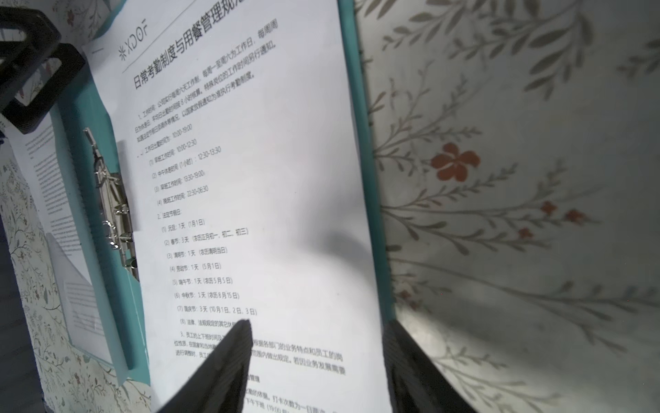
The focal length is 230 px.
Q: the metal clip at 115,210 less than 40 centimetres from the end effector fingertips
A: Yes
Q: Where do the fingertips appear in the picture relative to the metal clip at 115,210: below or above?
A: Below
